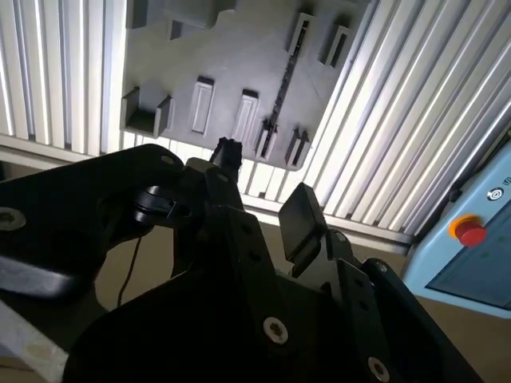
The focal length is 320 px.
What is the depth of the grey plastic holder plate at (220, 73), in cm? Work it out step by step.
True size ≈ 20.7 cm
Edge pixels: (128, 39), (333, 87)
Apparent size = √((333 − 128)² + (87 − 39)²) = 211 px
Distance = focal length × true size / apparent size = 320 × 20.7 / 211 = 31.4 cm
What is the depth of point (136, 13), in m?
0.27
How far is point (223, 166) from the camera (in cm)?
12.6
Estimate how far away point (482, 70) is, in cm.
31.7
